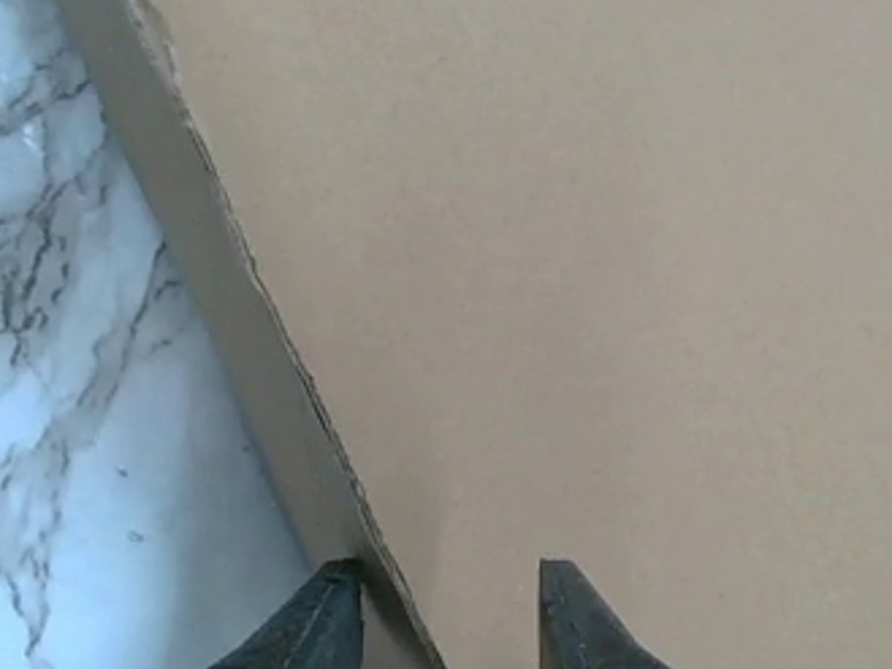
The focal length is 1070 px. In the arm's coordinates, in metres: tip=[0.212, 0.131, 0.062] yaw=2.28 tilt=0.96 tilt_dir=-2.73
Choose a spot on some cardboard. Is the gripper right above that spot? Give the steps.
Cardboard: at (787, 209)
Going straight down, the gripper lands at: (388, 572)
Error right in the picture ≈ 0.095 m
Error up in the picture ≈ 0.074 m
Picture right, in the arm's axes = (cos(yaw), sin(yaw)) = (cos(2.28), sin(2.28)) = (-0.651, 0.759)
Picture up, in the arm's axes = (-sin(yaw), cos(yaw)) = (-0.759, -0.651)
Move = error right × picture right + error up × picture up = 0.095 × (-0.651, 0.759) + 0.074 × (-0.759, -0.651) = (-0.118, 0.024) m
New position = tip + move = (0.212, 0.131) + (-0.118, 0.024) = (0.094, 0.155) m
Length of the move = √((-0.118)² + 0.024²) = 0.120 m
Lined up (within 0.02 m)? 0.120 ≥ 0.02, so no
